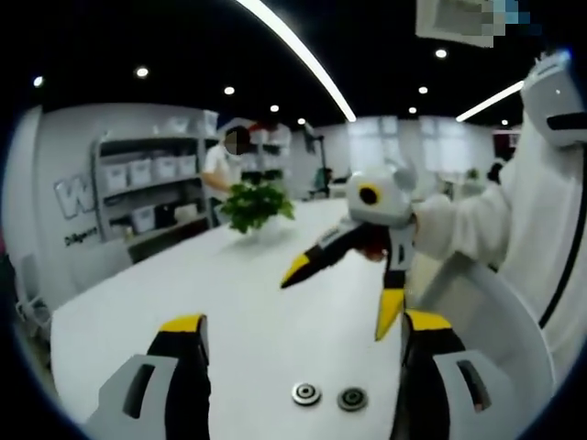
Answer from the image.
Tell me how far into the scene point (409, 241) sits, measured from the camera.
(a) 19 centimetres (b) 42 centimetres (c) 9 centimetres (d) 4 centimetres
a

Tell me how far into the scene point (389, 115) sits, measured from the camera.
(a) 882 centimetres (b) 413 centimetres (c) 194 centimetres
b

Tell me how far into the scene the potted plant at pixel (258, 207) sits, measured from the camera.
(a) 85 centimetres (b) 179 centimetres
a

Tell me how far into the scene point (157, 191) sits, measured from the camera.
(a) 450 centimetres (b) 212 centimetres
b

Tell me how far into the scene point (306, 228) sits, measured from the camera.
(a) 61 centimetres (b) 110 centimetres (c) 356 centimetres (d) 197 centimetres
b

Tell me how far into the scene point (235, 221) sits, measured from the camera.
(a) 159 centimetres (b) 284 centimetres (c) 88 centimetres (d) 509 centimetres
c

